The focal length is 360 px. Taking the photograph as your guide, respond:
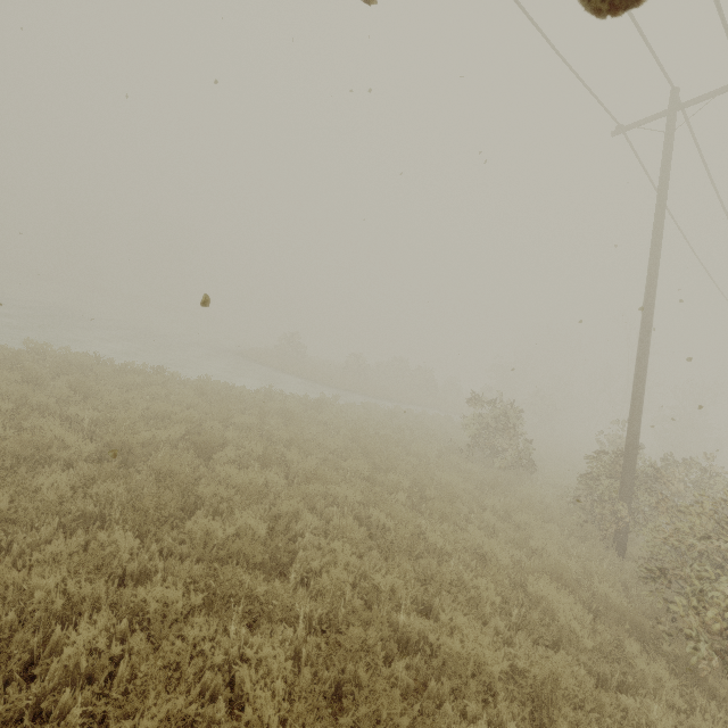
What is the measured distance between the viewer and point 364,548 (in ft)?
19.3

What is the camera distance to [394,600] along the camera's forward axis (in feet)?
15.8

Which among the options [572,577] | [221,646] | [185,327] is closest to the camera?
[221,646]

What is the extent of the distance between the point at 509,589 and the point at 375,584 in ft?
7.86

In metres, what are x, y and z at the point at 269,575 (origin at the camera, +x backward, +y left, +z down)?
(-5.13, 1.34, 2.98)

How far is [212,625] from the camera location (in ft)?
12.6

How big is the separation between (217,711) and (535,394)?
32.2 metres

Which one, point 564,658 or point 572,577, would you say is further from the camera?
point 572,577

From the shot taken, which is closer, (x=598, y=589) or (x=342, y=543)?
(x=342, y=543)

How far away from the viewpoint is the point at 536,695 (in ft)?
12.8

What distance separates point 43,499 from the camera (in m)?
4.90

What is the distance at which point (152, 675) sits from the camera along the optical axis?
2.96 metres

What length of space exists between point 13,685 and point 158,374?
33.9 ft

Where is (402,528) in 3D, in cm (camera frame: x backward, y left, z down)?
(-666, -70, 301)

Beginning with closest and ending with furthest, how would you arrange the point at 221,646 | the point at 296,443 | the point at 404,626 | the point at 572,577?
the point at 221,646
the point at 404,626
the point at 572,577
the point at 296,443

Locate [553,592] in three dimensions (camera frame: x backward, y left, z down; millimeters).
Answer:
(-5629, -2929, 3527)

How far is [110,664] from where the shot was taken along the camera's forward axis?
3.12m

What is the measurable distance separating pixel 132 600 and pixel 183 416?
599cm

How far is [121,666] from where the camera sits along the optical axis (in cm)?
301

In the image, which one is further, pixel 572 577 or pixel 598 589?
pixel 572 577
